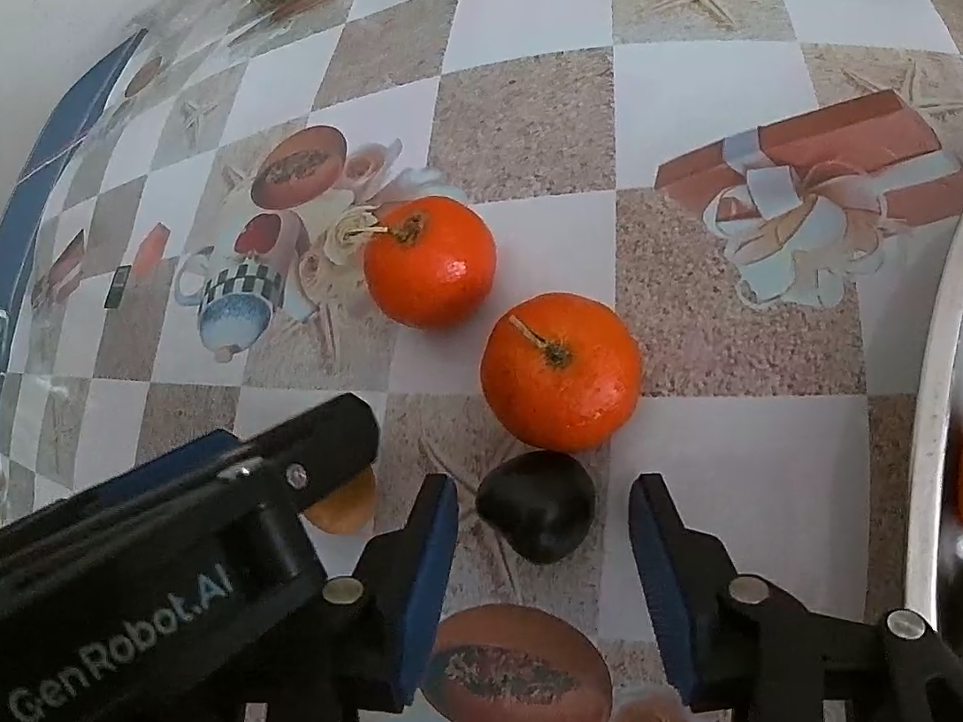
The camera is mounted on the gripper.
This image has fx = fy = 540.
<question>Before I pick it up, is the dark fruit at [538, 498] wider than 0.5 inches? Answer in JSON.</question>
<answer>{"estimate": true}</answer>
<question>From where this photo was taken, how far away is the dark fruit at [538, 498] (inches)? Answer in JSON.</question>
<answer>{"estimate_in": 4.5}</answer>
